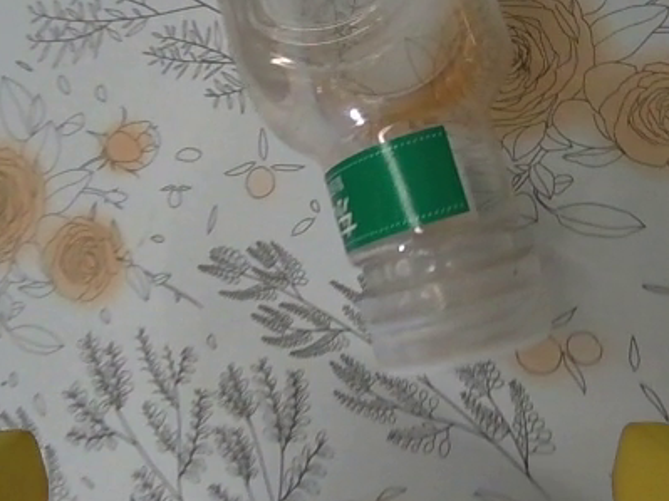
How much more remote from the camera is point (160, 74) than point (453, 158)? 7.2 cm
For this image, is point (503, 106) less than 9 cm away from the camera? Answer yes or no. no
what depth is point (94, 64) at 21.1 cm
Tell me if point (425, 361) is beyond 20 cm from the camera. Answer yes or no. no
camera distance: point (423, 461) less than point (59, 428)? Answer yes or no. yes
